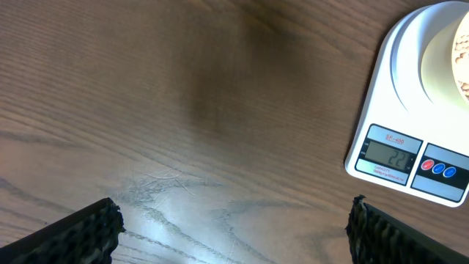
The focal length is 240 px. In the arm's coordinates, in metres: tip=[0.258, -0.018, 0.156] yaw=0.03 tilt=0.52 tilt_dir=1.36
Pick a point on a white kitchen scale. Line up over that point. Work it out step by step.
White kitchen scale: pixel (409, 152)
Going straight down, the gripper lands at: (215, 170)
Offset right in the picture ≈ 0.217 m
Offset up in the picture ≈ 0.020 m
Picture right, in the arm's axes = (cos(yaw), sin(yaw)) = (cos(0.03), sin(0.03)) = (1.000, 0.030)
Picture up, in the arm's axes = (-sin(yaw), cos(yaw)) = (-0.030, 1.000)
Move = offset right × picture right + offset up × picture up = 0.217 × (1.000, 0.030) + 0.020 × (-0.030, 1.000) = (0.216, 0.027) m
New position = tip + move = (0.258, -0.018) + (0.216, 0.027) = (0.474, 0.009) m
Length of the move = √(0.216² + 0.027²) = 0.218 m
Lined up already (within 0.02 m)? 0.218 ≥ 0.02, so no
